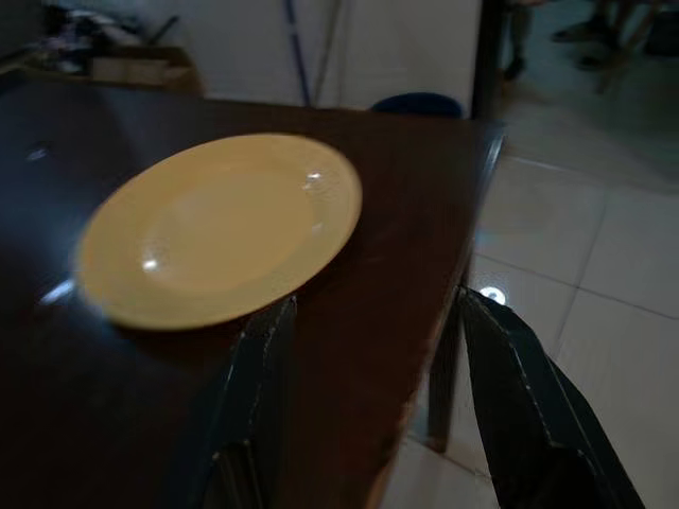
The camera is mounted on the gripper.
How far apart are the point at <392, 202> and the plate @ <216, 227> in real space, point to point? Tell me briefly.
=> About 0.144 meters apart.
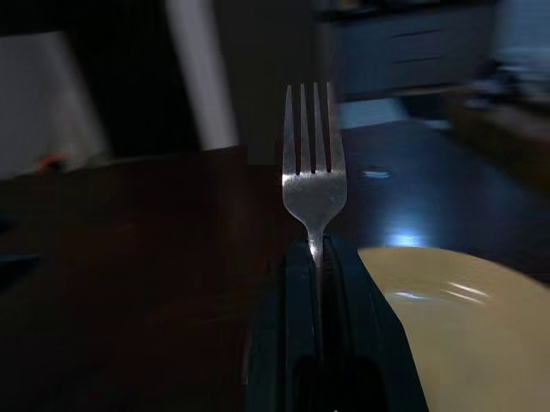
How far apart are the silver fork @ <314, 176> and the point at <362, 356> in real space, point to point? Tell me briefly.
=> About 0.070 meters apart.
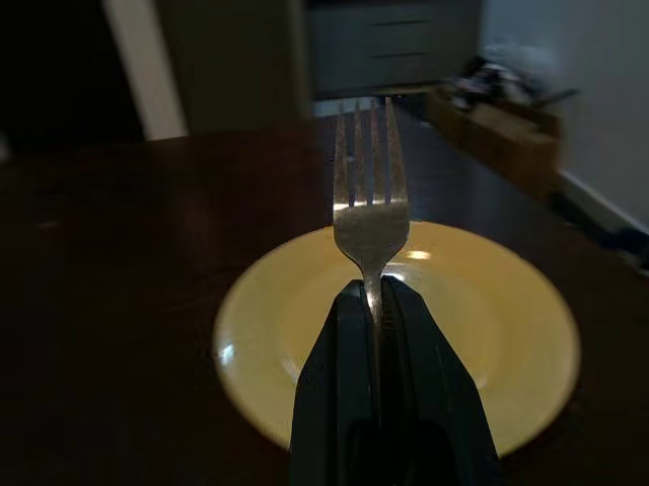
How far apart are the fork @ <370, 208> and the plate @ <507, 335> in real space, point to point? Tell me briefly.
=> About 0.136 meters apart.
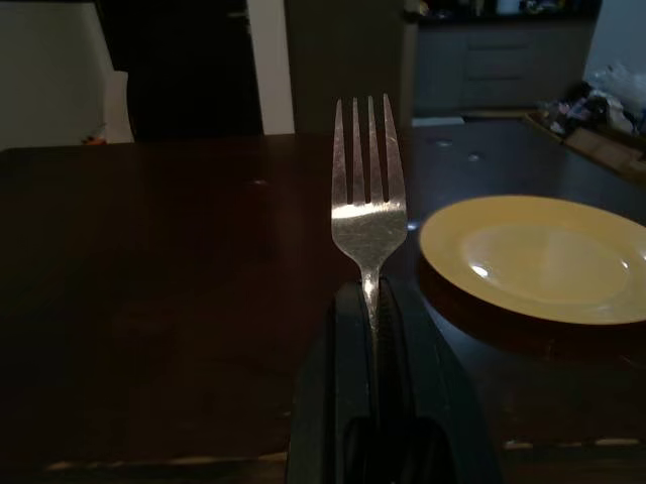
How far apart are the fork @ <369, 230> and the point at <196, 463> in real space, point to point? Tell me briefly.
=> About 0.186 meters apart.
